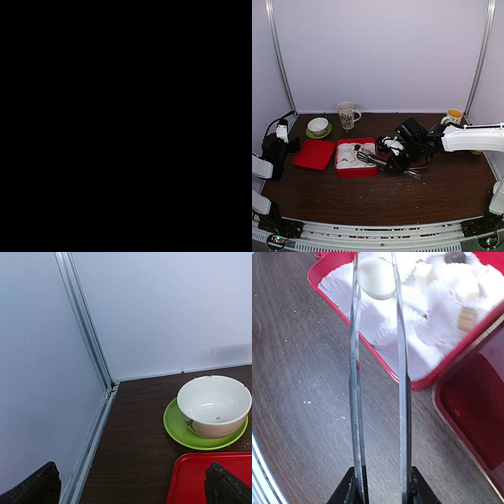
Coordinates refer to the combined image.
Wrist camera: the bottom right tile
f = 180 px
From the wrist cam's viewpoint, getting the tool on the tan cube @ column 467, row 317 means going up.
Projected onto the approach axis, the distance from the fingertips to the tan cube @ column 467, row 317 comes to 115mm.
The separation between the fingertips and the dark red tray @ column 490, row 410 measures 137mm.
